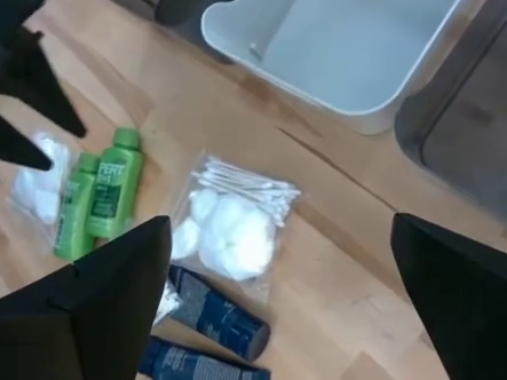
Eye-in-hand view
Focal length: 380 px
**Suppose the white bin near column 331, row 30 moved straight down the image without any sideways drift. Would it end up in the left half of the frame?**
no

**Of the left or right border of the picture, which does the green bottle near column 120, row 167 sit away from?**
right

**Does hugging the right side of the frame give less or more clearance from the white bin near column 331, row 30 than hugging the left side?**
less

